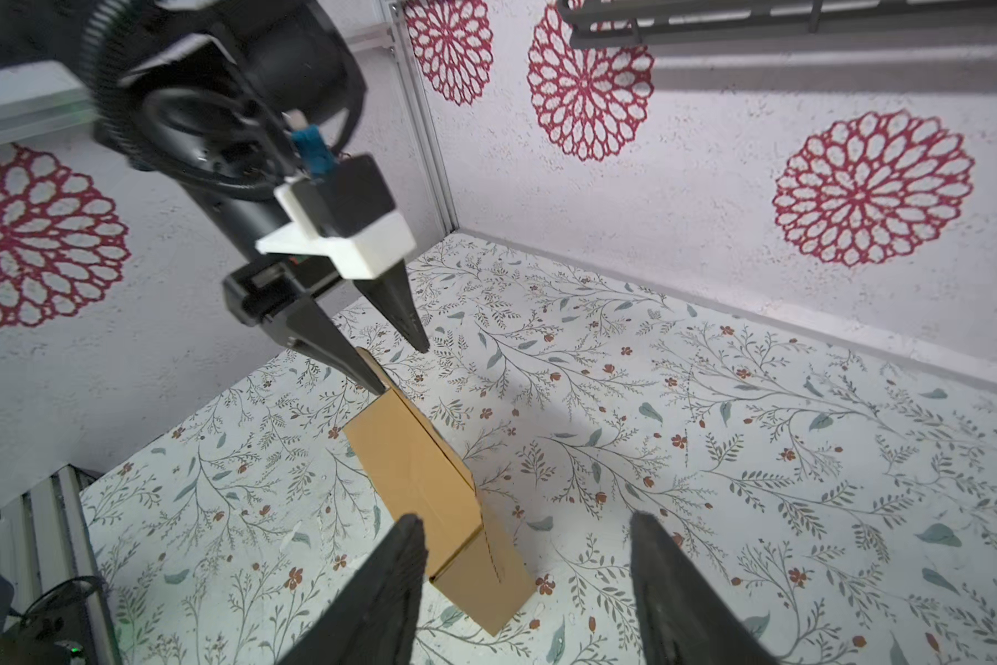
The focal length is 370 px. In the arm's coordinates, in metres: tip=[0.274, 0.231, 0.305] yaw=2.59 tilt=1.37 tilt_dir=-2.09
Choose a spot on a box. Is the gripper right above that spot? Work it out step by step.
Box: at (413, 459)
Going straight down, the gripper lands: below the image
Offset right in the image ≈ -0.108 m
Offset up in the image ≈ 0.115 m
Image right, in the arm's axes = (cos(yaw), sin(yaw)) = (cos(2.59), sin(2.59)) = (-0.852, 0.524)
Image up, in the arm's axes = (-sin(yaw), cos(yaw)) = (-0.524, -0.852)
Move = offset right × image right + offset up × image up = -0.108 × (-0.852, 0.524) + 0.115 × (-0.524, -0.852) = (0.032, -0.155) m
Goal = tip + move = (0.274, 0.231) + (0.032, -0.155) = (0.306, 0.076) m
Length of the move = √(0.032² + (-0.155)²) = 0.158 m
Lined up (within 0.02 m)? 0.158 ≥ 0.02, so no
